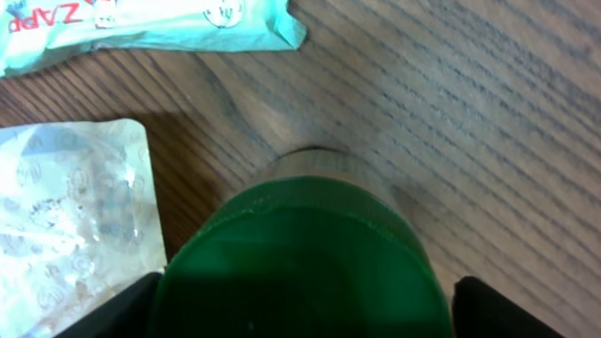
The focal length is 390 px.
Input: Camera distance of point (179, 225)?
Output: approximately 6.8 inches
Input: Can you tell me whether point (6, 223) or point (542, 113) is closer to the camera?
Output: point (6, 223)
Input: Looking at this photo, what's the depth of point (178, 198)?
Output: approximately 6.7 inches
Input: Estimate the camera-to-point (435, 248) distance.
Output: approximately 6.4 inches
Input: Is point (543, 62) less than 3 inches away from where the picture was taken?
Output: no
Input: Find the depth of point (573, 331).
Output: approximately 6.4 inches
